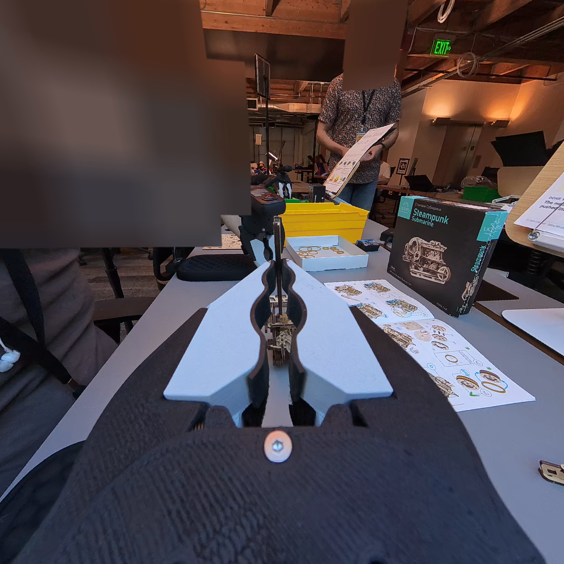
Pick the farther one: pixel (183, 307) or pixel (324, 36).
pixel (324, 36)
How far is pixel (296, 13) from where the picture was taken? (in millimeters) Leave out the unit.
3864
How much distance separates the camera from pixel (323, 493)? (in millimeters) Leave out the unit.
44
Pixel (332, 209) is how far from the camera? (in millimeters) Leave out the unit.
901
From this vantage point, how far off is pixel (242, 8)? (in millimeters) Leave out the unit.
3786
